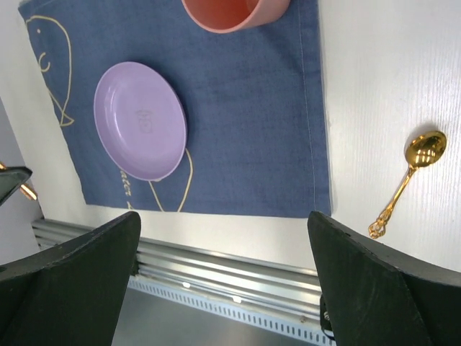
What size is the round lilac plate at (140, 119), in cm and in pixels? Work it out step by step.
Real span ≈ 19.8 cm
Edge pixels: (116, 64), (164, 177)
Span in pixels = √((164 - 116)² + (177 - 64)²) = 123 px
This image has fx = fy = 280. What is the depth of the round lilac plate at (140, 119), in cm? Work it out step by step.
Distance = focal length · real span / span in pixels = 280 · 19.8 / 123 = 45.1 cm
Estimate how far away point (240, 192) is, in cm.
45.8
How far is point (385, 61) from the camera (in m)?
0.316
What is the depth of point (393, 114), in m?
0.331
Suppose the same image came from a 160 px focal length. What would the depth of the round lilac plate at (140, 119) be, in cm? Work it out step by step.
Distance = focal length · real span / span in pixels = 160 · 19.8 / 123 = 25.8 cm
